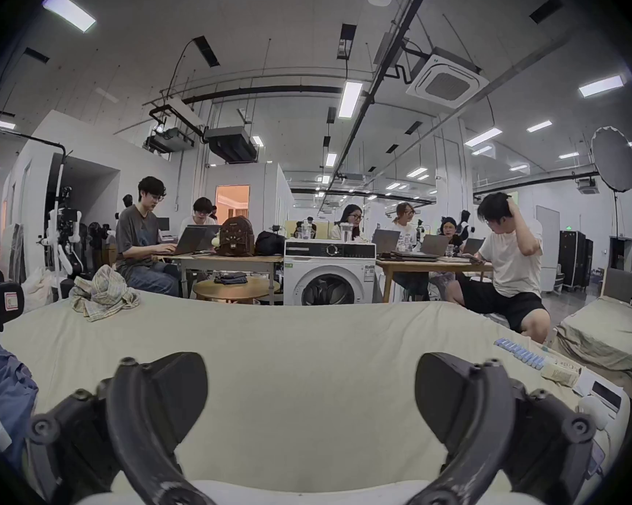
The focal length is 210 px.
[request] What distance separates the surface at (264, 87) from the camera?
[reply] Depth: 304.0 centimetres.
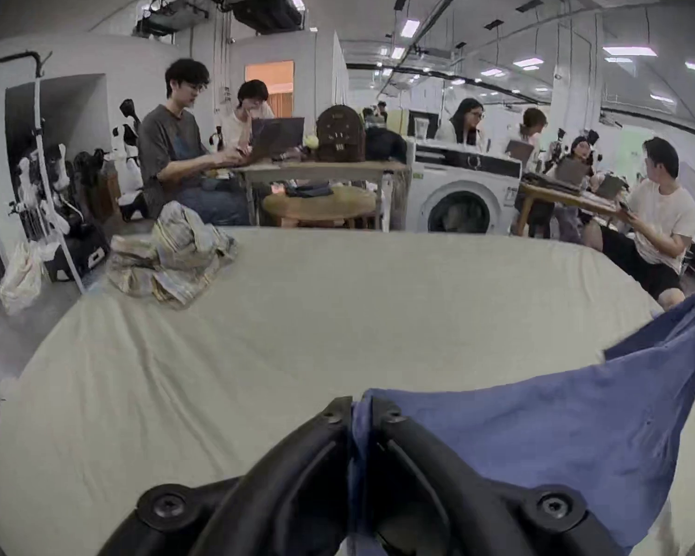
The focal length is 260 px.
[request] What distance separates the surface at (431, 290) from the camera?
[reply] Depth: 58.5 centimetres.
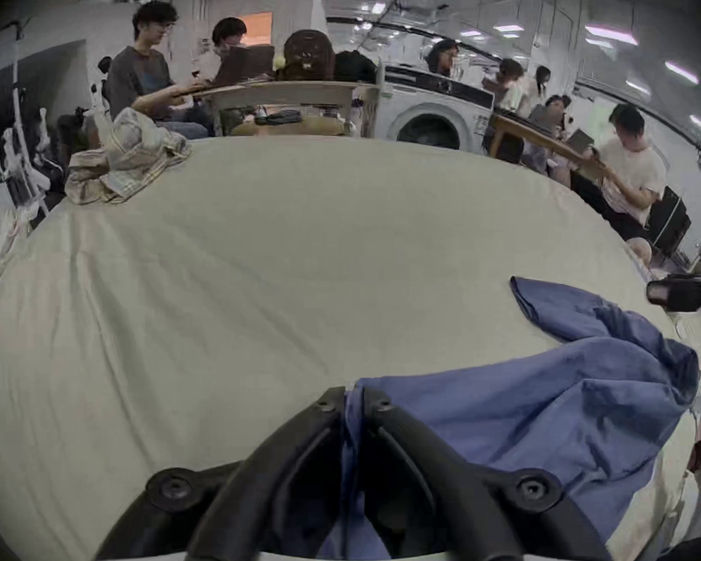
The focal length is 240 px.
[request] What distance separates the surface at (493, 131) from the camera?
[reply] Depth: 102.8 centimetres.
